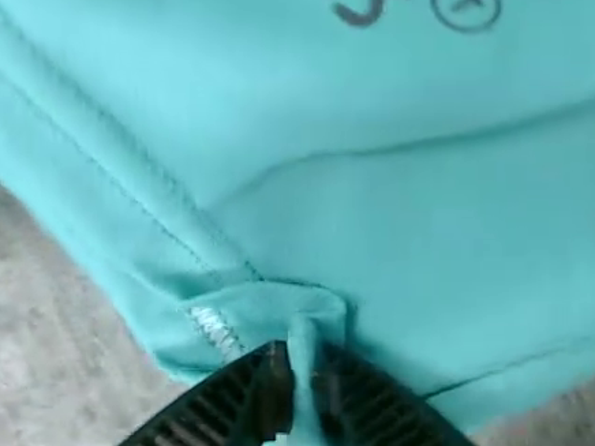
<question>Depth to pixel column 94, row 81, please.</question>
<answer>Roughly 123 mm from the viewpoint.</answer>
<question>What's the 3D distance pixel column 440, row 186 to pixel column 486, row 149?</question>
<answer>Straight line: 11 mm.</answer>
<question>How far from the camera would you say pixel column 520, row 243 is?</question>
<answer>Pixel column 520, row 243 sits about 127 mm away.</answer>
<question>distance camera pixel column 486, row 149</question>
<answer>Roughly 122 mm.</answer>
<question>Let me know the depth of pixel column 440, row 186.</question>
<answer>It's roughly 125 mm from the lens.</answer>
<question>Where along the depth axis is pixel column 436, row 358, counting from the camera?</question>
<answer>134 mm from the camera.</answer>
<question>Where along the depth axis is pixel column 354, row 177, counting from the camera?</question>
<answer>It's about 126 mm away.</answer>
